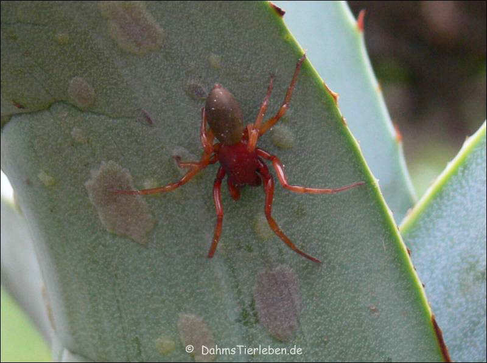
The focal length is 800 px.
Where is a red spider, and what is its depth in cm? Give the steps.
Position in the image: (240, 157)
Edges: (217, 84), (295, 252)
Size in the image = sqrt((295 - 217)^2 + (252 - 84)^2) = 185 px
Physical size ≈ 2.1 cm
Depth = focal length * physical size / size in the image = 800 * 2.1 / 185 = 9.1 cm
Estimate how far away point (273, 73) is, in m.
0.079
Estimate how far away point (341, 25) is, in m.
0.104
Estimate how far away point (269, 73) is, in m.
0.080
